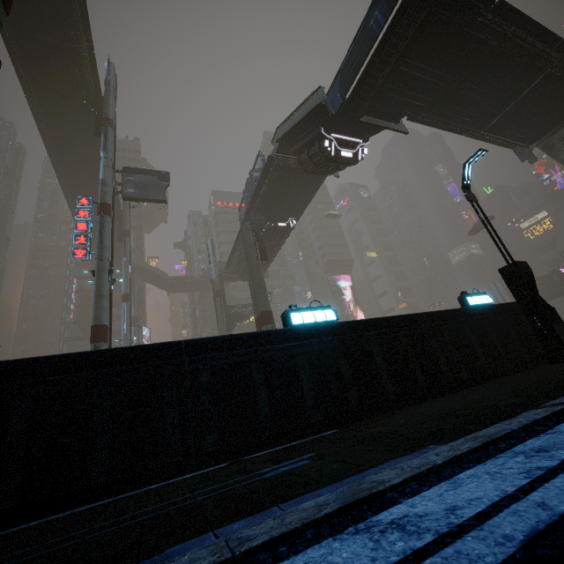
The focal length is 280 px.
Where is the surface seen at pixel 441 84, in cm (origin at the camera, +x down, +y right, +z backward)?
(-1053, 847, -1501)

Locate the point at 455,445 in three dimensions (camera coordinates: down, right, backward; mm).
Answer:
(1268, 1343, -2188)

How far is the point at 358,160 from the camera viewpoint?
1805 cm

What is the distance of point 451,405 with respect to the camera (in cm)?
456

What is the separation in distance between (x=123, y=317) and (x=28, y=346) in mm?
58801

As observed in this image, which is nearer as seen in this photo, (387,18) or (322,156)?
(387,18)

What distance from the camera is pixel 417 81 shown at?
1458cm

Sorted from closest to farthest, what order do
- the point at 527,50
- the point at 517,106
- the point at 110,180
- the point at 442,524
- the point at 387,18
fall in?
the point at 442,524 < the point at 387,18 < the point at 527,50 < the point at 517,106 < the point at 110,180

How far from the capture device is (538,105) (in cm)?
1780

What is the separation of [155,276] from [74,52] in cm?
3614

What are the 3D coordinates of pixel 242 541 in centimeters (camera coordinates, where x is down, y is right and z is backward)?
(129, -20, -141)

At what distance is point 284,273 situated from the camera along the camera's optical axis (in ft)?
241

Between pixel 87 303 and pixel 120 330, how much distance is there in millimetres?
7751

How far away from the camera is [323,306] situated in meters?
6.38

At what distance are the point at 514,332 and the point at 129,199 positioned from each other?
25.1m

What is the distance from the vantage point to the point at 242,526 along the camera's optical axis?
166 cm

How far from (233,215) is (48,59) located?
167 ft

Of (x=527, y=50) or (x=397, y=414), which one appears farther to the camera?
(x=527, y=50)

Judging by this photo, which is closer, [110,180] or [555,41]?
[555,41]

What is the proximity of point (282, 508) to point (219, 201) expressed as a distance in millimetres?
76203

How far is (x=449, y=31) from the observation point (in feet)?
41.8

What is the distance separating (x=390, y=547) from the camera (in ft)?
3.60

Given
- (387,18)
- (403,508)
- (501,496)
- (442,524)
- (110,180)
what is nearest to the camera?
(442,524)
